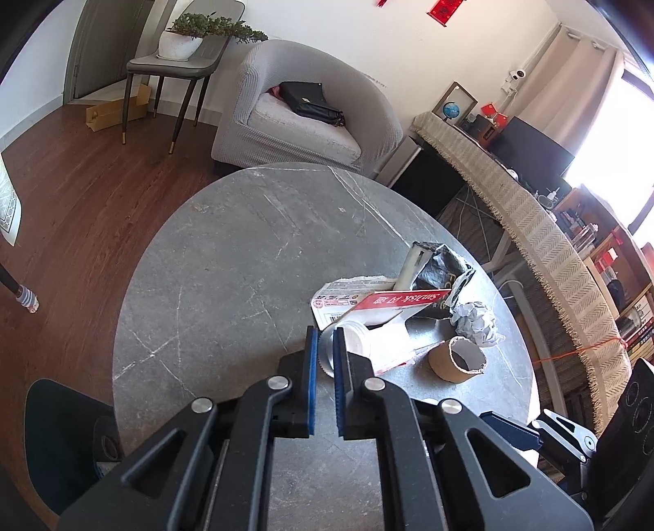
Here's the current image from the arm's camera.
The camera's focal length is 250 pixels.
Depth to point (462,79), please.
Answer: approx. 109.4 cm
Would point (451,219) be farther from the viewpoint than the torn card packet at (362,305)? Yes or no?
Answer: yes
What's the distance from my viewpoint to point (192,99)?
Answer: approx. 108.9 cm
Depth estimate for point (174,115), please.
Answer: approx. 114.8 cm
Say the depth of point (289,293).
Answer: approx. 15.6 cm
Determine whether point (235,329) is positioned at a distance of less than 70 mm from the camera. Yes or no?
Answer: no
